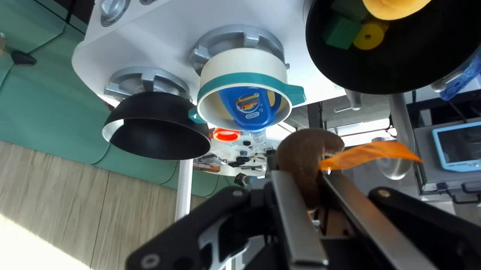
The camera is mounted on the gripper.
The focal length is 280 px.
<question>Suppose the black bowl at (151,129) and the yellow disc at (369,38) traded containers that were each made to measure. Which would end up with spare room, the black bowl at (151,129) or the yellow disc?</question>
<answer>The yellow disc</answer>
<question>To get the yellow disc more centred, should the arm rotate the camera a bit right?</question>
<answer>Yes</answer>
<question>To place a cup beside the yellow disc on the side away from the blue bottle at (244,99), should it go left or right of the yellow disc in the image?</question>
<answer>Right</answer>
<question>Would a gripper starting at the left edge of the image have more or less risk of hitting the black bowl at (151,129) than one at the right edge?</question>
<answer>More</answer>
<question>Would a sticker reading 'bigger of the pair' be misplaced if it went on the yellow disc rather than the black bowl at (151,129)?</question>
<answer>Yes</answer>
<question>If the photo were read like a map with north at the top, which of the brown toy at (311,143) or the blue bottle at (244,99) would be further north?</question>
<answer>The blue bottle</answer>
